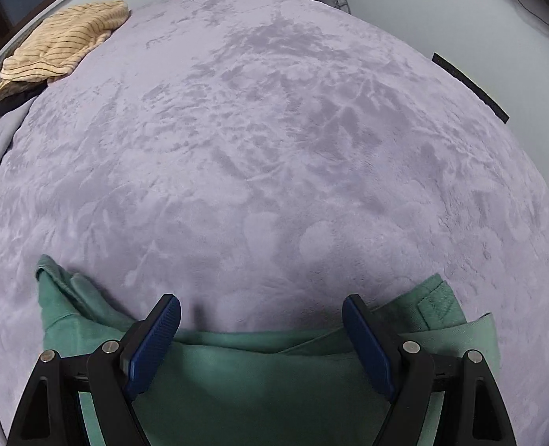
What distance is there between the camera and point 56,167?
0.647 feet

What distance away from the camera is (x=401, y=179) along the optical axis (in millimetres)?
154

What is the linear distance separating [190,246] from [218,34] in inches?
14.03

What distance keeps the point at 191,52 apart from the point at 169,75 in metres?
0.066

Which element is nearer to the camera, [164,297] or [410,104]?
[164,297]

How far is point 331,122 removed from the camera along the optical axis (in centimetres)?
18.3

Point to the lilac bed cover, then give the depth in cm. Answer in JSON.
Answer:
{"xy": [258, 160], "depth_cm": 17.1}

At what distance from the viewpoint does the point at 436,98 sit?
0.172m

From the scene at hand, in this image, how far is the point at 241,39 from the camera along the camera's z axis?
10.74 inches

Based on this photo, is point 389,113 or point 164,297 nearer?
point 164,297

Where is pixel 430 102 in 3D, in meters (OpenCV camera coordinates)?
(0.145, -0.111, 0.169)

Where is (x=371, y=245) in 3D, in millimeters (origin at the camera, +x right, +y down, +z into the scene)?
(59, 13, 138)

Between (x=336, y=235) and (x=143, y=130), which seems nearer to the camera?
(x=336, y=235)

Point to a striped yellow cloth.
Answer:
(62, 41)

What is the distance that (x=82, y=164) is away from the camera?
7.16 inches

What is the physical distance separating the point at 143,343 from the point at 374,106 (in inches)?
8.73

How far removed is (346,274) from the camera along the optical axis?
0.429ft

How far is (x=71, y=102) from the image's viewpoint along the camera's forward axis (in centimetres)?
28.6

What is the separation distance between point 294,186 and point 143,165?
0.120m
